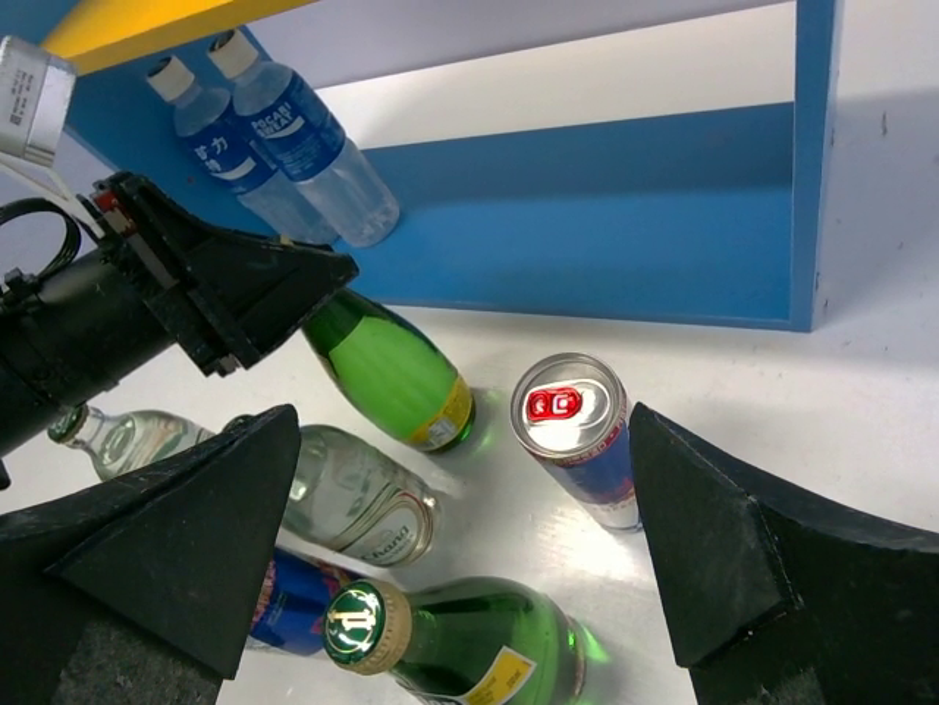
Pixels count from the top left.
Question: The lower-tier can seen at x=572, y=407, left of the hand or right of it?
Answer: right

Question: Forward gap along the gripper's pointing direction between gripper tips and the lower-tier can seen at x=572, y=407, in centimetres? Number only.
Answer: 6.1

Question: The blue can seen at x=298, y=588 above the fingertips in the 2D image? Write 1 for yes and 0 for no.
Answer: 0

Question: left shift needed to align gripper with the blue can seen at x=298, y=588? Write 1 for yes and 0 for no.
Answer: 1

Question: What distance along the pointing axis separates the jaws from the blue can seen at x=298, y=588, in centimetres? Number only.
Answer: 1.3

